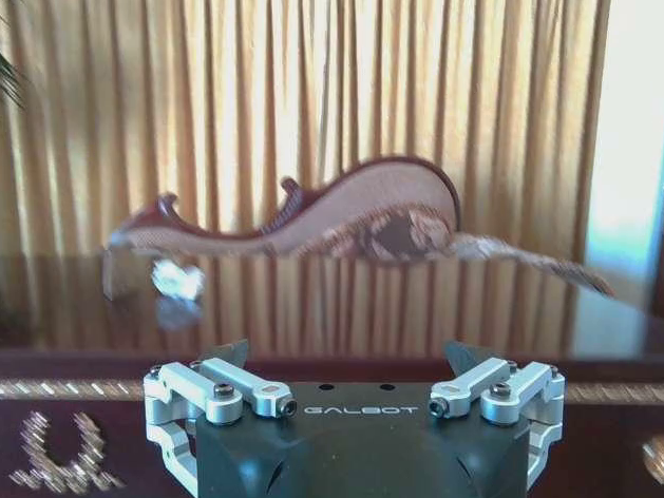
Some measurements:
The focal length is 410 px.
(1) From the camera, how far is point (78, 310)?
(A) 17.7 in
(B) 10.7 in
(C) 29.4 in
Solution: (A)
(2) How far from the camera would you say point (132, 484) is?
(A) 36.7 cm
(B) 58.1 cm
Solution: (A)
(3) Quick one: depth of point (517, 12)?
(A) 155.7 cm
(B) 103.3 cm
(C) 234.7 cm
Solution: (C)
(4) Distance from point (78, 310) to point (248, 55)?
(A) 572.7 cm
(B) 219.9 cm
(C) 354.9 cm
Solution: (B)
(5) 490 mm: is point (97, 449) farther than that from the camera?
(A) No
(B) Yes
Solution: (A)
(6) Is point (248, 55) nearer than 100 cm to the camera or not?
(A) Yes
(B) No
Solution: (B)
